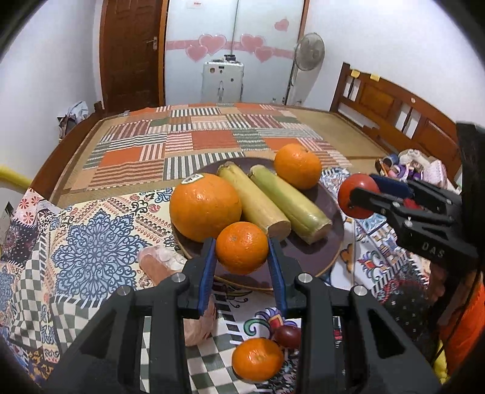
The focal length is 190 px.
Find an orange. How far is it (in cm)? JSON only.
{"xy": [241, 245], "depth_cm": 10.3}
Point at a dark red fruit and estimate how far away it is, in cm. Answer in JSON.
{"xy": [287, 335], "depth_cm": 11.2}
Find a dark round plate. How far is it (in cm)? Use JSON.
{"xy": [315, 257], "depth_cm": 16.8}
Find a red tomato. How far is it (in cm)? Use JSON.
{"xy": [362, 181], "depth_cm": 16.1}
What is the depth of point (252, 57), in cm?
162.3
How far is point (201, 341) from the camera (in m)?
0.107
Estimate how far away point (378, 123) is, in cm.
104.9
